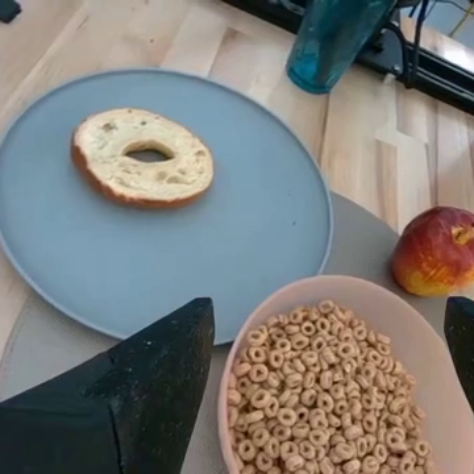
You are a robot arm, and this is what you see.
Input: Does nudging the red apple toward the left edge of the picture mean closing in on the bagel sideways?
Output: Yes
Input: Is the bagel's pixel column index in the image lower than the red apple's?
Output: Yes
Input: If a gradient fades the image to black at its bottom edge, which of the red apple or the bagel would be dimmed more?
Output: The red apple
